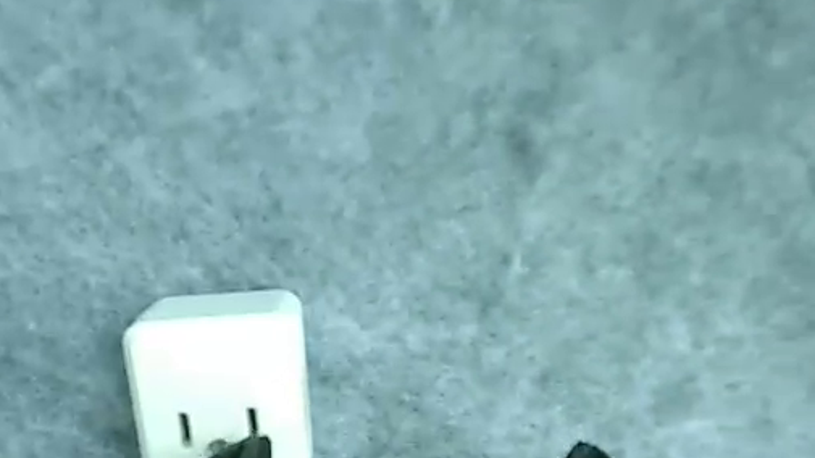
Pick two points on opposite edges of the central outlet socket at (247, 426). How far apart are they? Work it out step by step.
Real size ≈ 3.1 cm
Edge pixels: (138, 435), (310, 422)
Size in the image = √((310 − 138)² + (435 − 422)²) = 172 px
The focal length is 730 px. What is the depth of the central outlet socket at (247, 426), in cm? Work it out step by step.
Distance = focal length × real size ÷ size in the image = 730 × 3.1 ÷ 172 = 13.2 cm
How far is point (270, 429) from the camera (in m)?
0.131
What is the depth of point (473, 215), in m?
0.134
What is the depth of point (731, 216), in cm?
13.5
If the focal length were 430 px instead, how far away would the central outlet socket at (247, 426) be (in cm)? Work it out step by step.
Distance = focal length × real size ÷ size in the image = 430 × 3.1 ÷ 172 = 7.8 cm
